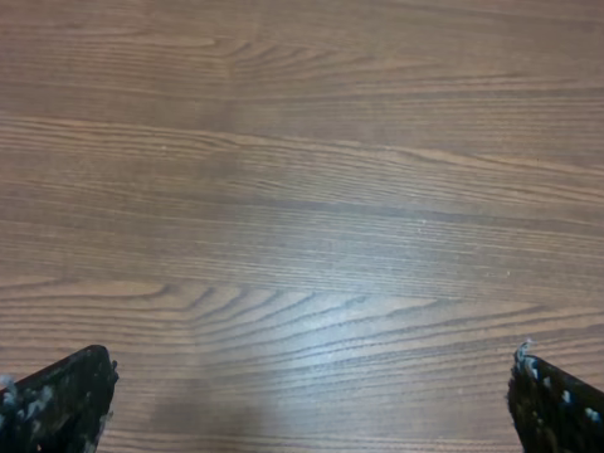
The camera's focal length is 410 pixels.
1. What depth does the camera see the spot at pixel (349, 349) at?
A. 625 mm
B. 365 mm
B. 365 mm
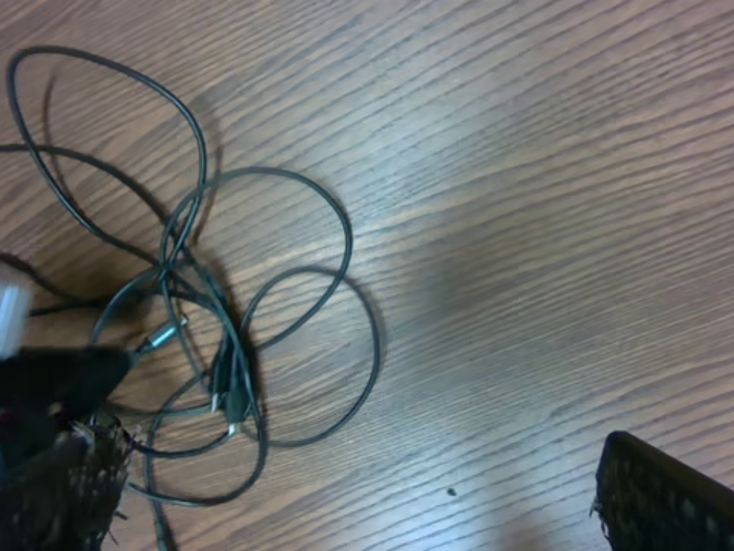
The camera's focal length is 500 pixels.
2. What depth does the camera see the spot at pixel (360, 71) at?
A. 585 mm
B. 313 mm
B. 313 mm
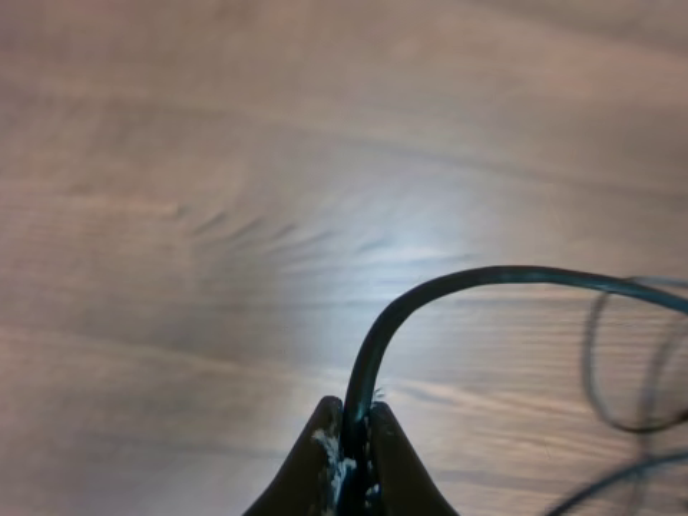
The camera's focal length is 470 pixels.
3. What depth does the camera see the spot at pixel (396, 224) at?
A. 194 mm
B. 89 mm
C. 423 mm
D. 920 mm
C. 423 mm
